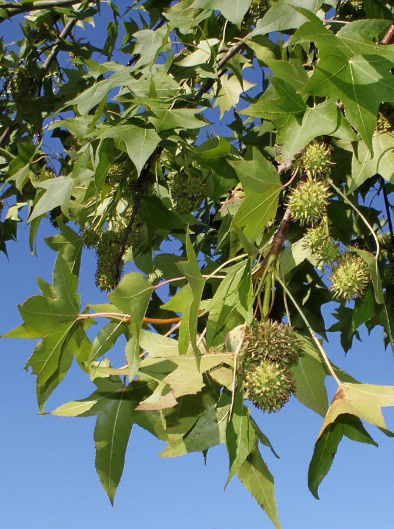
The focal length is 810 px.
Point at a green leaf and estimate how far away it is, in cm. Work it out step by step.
Pixel: (195, 290)
Edge pixels: (188, 231), (196, 353)
Size in pixels = sqrt((196 - 188)**2 + (353 - 231)**2) = 122 px
Real size ~ 7.1 cm
Depth = focal length * real size / size in pixels = 810 * 7.1 / 122 = 47.1 cm
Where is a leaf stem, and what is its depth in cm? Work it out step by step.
Pixel: (234, 371)
Edge pixels: (229, 421), (245, 321)
Size in pixels = sqrt((245 - 229)**2 + (421 - 321)**2) = 101 px
Real size ~ 6.2 cm
Depth = focal length * real size / size in pixels = 810 * 6.2 / 101 = 49.7 cm
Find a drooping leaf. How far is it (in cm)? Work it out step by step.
Pixel: (239, 434)
Edge pixels: (227, 483), (241, 382)
Size in pixels = sqrt((241 - 227)**2 + (483 - 382)**2) = 102 px
Real size ~ 6.1 cm
Depth = focal length * real size / size in pixels = 810 * 6.1 / 102 = 48.4 cm
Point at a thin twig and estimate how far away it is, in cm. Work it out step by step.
Pixel: (309, 329)
Edge pixels: (275, 273), (341, 384)
Size in pixels = sqrt((341 - 275)**2 + (384 - 273)**2) = 129 px
Real size ~ 8.3 cm
Depth = focal length * real size / size in pixels = 810 * 8.3 / 129 = 52.1 cm
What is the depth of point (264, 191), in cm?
50.0
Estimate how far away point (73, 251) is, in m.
0.661
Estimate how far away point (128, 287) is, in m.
0.514
